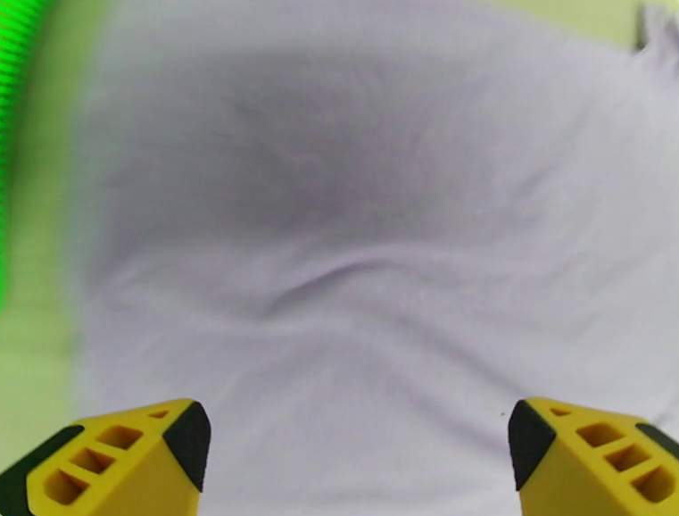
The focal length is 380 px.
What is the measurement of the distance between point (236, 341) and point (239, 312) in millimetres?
14

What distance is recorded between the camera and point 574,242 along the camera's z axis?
0.641ft

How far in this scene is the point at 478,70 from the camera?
0.611ft

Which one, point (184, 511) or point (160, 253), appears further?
point (160, 253)

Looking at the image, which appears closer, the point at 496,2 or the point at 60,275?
the point at 60,275

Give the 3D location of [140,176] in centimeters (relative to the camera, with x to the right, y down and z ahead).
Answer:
(-10.0, -4.0, 16.5)

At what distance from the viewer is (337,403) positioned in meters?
0.179

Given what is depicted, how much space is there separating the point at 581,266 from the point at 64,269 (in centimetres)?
30.2

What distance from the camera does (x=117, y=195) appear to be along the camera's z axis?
0.164 meters

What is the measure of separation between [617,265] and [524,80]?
5.46 inches

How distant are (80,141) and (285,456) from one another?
0.204 meters

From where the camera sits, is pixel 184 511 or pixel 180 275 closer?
pixel 184 511

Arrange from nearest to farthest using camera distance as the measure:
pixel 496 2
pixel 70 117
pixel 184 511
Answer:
1. pixel 184 511
2. pixel 70 117
3. pixel 496 2

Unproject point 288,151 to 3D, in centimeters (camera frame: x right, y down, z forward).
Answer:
(-2.4, -5.1, 17.4)

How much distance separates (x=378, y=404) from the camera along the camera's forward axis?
0.594 ft

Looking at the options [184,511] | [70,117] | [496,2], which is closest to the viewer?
[184,511]

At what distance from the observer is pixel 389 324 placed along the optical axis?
0.181m

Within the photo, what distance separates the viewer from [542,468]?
70 mm

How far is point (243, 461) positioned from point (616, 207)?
283mm

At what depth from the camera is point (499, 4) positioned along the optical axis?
189 millimetres

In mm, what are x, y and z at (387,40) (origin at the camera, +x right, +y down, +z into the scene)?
(26, -119, 179)

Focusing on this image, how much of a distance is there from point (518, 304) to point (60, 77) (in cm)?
30.7

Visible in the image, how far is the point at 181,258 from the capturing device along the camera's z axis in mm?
169
